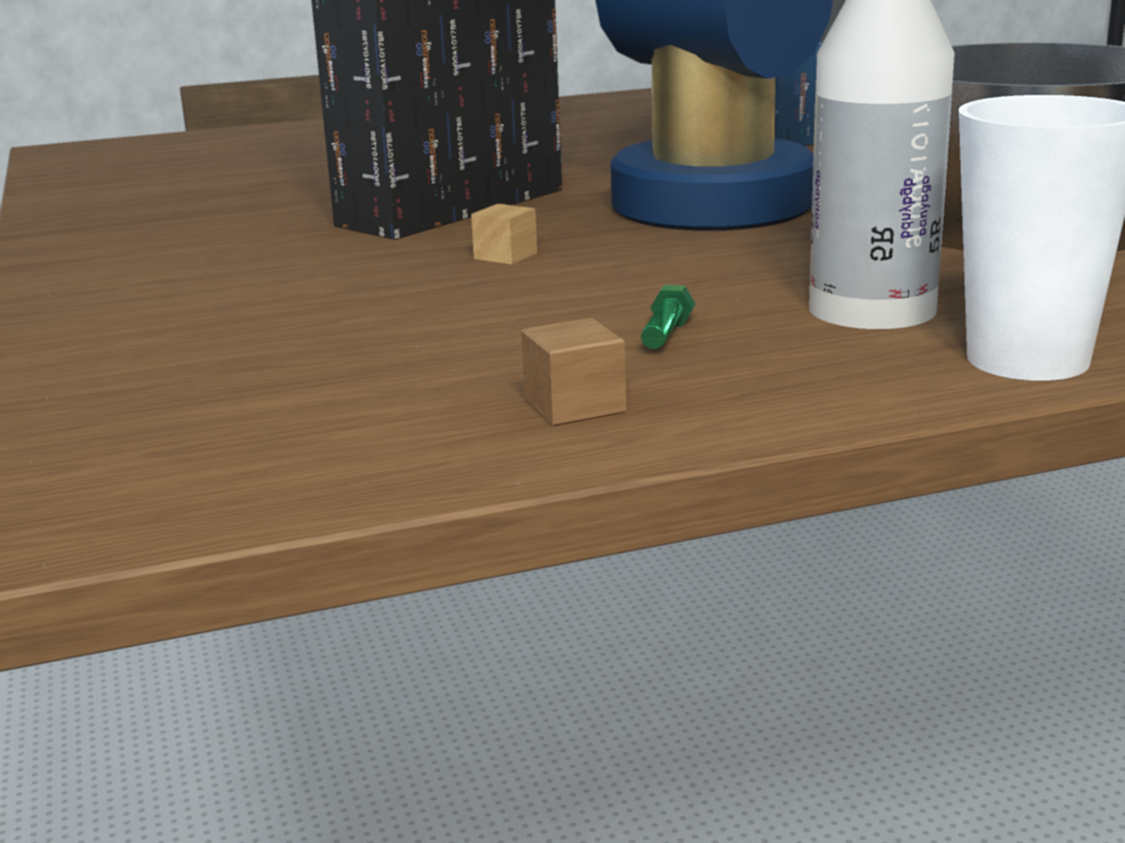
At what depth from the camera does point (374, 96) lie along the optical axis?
33.34 inches

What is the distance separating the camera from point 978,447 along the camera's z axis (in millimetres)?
581

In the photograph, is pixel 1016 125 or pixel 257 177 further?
pixel 257 177

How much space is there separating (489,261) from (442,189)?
97 millimetres

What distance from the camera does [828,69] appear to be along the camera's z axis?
65.9cm

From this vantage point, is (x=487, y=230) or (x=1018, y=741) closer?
(x=487, y=230)

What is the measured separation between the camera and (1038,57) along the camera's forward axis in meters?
0.905

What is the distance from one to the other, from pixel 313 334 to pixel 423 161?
0.683ft

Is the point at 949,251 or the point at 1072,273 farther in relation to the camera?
the point at 949,251

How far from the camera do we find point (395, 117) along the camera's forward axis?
0.852 meters

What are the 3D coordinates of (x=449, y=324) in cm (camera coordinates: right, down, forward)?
(-5.8, -4.9, 71.8)

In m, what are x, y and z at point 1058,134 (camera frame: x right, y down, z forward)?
(0.199, -0.115, 0.566)

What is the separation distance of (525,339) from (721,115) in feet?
1.068

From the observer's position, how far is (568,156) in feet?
3.567

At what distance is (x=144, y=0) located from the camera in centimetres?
299.7

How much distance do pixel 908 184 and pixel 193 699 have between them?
1308 mm

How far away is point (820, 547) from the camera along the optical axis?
203.0cm

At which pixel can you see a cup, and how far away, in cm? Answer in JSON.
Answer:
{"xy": [1039, 229], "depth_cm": 58.6}
